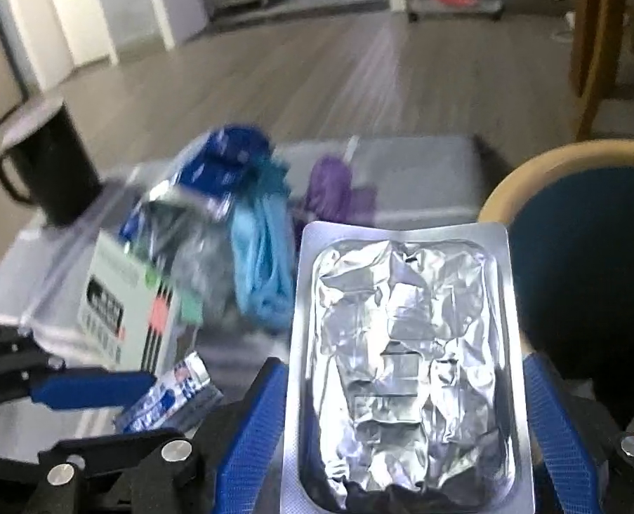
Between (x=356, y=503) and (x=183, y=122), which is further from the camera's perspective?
(x=183, y=122)

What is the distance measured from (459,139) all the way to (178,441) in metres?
0.338

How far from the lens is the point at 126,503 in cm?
7.1

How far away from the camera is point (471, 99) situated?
2.880 feet

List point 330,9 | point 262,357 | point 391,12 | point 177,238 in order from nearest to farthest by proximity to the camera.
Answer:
point 262,357 < point 177,238 < point 391,12 < point 330,9

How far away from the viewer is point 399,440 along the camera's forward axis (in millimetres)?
102

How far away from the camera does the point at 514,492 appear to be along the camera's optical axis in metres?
0.092

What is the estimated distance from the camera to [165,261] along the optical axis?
280 millimetres

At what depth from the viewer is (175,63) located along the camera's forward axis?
1.669m

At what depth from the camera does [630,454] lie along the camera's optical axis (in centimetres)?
6.0

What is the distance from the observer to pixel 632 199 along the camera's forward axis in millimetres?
265

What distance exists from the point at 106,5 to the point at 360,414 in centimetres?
248.6

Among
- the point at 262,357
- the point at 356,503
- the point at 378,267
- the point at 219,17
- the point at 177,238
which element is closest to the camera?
the point at 356,503

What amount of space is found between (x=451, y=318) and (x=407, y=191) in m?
0.212

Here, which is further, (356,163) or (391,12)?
(391,12)

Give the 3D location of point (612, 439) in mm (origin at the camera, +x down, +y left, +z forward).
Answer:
(38, -57, 65)

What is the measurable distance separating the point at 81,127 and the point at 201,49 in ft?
2.119

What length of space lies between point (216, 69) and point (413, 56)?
0.714m

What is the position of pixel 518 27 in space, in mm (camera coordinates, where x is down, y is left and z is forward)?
(-787, -642, 1192)

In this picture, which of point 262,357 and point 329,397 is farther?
point 262,357

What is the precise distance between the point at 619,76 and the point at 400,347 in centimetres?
117.5

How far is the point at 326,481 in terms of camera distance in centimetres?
10.4

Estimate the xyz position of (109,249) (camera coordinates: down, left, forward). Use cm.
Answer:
(-0.5, 14.4, 27.4)
